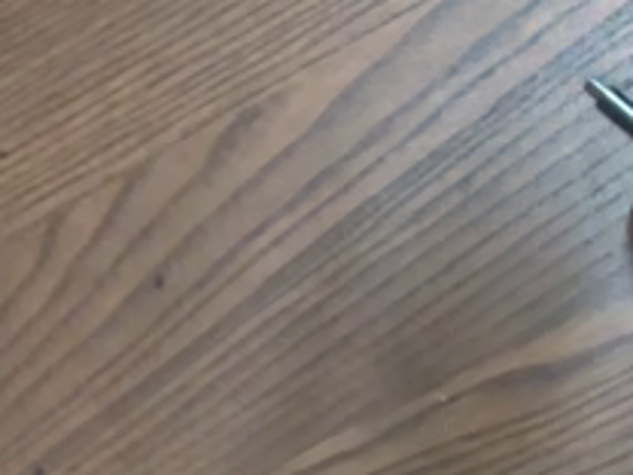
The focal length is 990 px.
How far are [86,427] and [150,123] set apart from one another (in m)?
0.114

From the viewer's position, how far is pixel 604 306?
1.079 feet

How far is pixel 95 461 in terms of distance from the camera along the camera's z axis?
1.240ft

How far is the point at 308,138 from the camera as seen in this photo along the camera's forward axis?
1.171 ft

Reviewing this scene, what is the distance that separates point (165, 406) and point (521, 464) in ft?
0.426

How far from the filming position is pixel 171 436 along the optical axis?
0.370 meters

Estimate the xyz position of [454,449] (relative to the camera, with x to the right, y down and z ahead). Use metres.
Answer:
(0.049, 0.073, 0.343)

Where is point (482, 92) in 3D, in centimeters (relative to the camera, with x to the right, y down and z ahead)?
(5.8, -5.0, 34.0)

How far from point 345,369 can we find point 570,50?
0.137 metres

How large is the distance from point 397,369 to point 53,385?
0.426ft

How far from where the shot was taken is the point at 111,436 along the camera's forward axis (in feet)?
1.235

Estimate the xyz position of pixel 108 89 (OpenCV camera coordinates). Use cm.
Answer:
(-7.6, -5.5, 37.8)

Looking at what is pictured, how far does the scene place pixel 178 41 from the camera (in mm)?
370

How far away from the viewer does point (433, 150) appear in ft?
1.131

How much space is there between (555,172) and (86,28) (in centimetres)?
18.2

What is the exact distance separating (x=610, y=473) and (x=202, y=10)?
21.9 centimetres

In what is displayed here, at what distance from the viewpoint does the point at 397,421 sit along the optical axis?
0.348 meters

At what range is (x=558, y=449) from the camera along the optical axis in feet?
1.092
